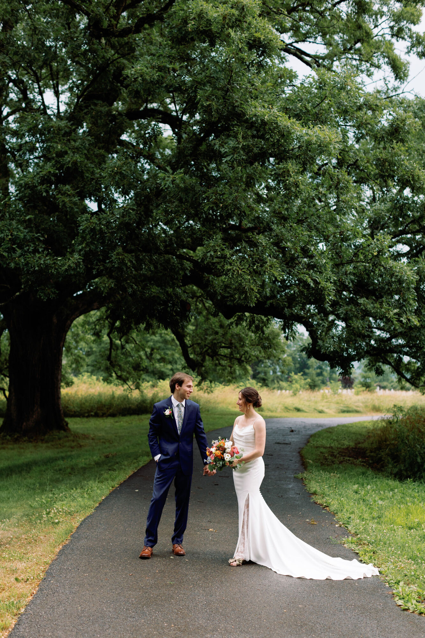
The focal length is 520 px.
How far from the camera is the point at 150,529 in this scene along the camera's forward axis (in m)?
5.69

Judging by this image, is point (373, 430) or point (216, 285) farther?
point (373, 430)

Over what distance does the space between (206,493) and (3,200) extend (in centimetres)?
728

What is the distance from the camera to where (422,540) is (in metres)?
6.34

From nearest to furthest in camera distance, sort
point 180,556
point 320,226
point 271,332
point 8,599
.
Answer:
point 8,599 < point 180,556 < point 320,226 < point 271,332

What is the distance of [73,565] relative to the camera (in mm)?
5348

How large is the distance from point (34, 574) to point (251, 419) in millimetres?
2688

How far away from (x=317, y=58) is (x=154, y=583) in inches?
570

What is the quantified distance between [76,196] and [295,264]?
4786 millimetres

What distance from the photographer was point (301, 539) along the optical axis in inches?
255

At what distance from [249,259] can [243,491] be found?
4772 mm

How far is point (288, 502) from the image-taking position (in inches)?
331

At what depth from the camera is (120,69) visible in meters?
12.9

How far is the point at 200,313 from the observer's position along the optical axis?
2042 centimetres

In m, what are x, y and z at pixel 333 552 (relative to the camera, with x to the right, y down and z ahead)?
(1.37, 2.64, 5.88)

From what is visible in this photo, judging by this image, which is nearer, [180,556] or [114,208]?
[180,556]

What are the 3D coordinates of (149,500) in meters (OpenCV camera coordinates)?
(-0.99, 2.86, 8.25)

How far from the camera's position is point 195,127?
10.7m

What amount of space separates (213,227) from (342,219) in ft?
10.1

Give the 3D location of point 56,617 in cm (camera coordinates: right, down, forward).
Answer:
(-124, 238, 417)

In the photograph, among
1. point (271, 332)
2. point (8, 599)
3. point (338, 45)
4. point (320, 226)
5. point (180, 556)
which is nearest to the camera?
point (8, 599)

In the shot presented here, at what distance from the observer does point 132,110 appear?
47.2 feet

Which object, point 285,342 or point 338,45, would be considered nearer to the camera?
point 338,45
